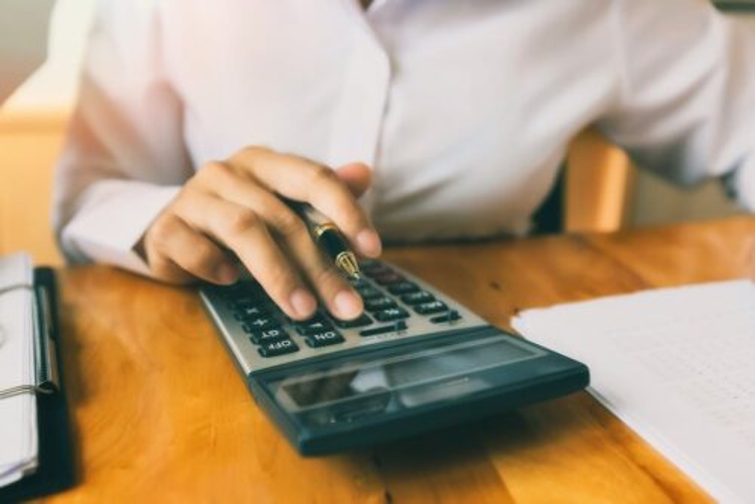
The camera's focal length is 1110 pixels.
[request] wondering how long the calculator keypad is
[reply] 4.9 inches.
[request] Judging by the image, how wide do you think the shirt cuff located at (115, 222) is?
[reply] 2.5 inches.
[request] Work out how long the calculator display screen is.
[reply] 4.4 inches.
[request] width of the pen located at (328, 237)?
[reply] 0.5 inches.
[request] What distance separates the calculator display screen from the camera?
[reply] 18.4 inches.
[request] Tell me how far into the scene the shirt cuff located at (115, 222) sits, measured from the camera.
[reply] 26.0 inches.
